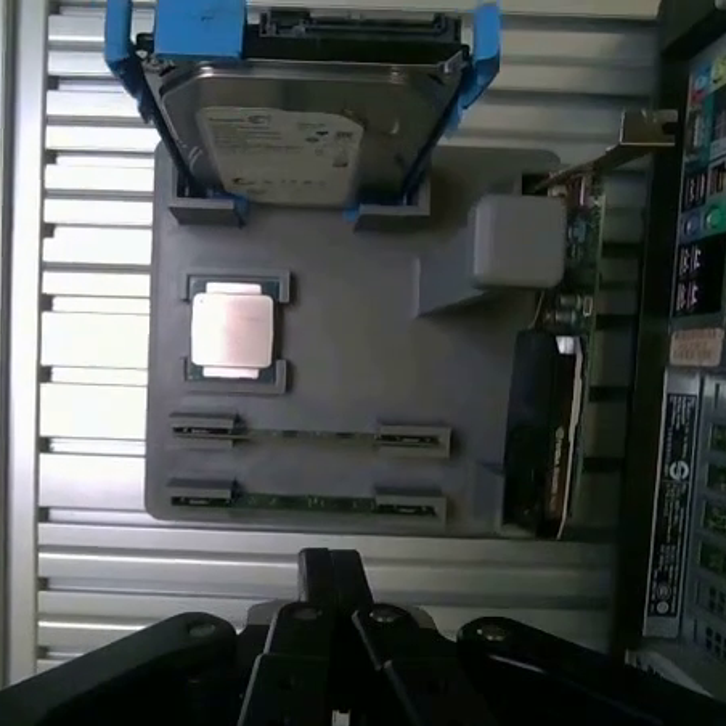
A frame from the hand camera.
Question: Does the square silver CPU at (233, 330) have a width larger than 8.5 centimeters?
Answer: no

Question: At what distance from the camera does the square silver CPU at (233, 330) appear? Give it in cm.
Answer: roughly 32.7 centimeters

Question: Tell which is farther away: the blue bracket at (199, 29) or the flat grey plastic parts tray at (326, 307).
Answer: the flat grey plastic parts tray

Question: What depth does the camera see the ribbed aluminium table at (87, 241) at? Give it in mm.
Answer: roughly 350 millimeters

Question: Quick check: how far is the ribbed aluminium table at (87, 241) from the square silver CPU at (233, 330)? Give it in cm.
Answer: roughly 10.0 centimeters

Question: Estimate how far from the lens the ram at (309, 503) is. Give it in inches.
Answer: roughly 13.5 inches

